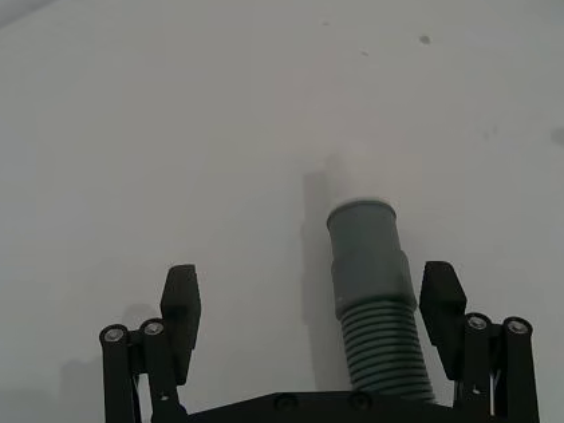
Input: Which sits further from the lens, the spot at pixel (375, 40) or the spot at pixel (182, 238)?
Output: The more distant is the spot at pixel (375, 40).
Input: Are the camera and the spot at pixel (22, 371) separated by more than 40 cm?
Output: No.
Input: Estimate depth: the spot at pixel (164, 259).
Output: Approximately 20.7 cm.
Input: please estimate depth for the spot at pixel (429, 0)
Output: Maybe 28.3 cm.
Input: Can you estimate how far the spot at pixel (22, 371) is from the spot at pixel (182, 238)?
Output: I get 7.4 cm.
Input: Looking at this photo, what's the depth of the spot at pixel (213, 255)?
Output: It's about 20.8 cm away.
